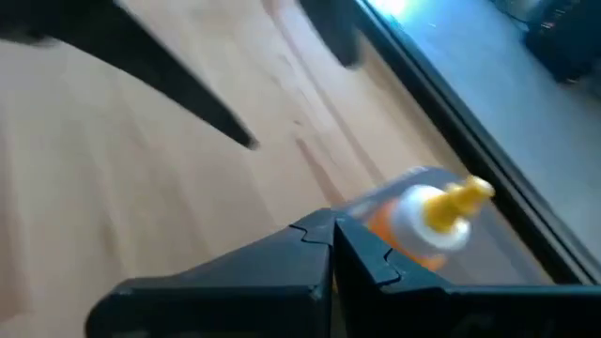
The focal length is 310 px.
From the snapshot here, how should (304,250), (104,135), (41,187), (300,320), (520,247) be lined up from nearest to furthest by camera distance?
(300,320) → (304,250) → (41,187) → (104,135) → (520,247)

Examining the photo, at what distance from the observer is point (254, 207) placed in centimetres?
20.9

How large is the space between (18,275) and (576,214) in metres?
1.99

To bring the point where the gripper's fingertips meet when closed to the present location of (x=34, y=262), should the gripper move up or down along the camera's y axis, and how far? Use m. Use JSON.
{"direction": "down", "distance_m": 0.031}

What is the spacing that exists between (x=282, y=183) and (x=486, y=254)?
17.0 cm

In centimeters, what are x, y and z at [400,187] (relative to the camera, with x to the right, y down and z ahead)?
(7.7, 1.5, 24.8)

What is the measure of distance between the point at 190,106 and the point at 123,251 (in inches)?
4.94

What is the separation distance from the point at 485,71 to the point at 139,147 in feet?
7.08

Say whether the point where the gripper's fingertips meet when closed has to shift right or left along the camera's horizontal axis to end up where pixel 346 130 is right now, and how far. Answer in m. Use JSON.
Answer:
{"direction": "right", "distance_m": 0.024}

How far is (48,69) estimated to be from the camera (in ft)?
0.72

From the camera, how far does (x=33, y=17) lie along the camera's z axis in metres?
0.07

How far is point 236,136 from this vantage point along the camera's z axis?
105mm

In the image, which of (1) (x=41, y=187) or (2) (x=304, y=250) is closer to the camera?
(2) (x=304, y=250)

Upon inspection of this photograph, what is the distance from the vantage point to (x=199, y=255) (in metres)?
0.18

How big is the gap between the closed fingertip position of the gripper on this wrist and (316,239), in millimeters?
31

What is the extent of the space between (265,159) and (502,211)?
0.684ft

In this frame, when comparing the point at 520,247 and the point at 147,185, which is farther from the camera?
the point at 520,247

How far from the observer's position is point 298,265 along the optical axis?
65mm

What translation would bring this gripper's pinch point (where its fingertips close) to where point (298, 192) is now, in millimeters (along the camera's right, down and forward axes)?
(-16, -2, 114)

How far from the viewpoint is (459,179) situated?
269 millimetres

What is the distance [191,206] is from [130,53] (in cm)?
13.0

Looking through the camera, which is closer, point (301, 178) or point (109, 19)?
point (109, 19)

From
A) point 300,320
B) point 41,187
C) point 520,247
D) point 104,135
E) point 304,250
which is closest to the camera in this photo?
point 300,320

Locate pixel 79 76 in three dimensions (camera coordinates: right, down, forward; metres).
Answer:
(-0.167, -0.068, 0.222)

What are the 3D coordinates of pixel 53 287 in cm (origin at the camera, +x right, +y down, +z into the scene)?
(-13.2, 6.2, 15.8)

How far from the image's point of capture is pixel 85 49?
0.255 ft

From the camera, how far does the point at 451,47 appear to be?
1.93 m
